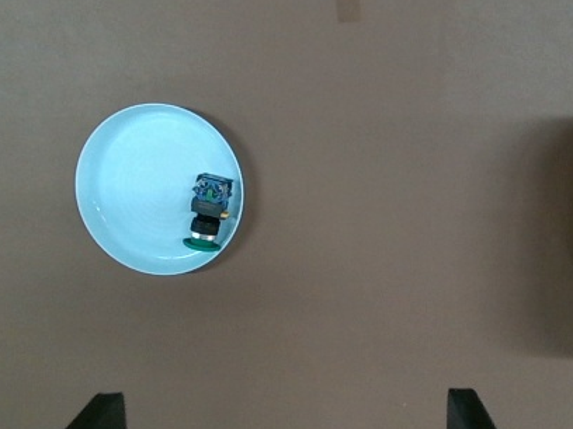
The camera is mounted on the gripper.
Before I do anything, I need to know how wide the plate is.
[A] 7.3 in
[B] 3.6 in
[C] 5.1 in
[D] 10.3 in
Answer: A
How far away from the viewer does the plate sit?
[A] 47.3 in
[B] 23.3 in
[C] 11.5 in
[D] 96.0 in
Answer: B
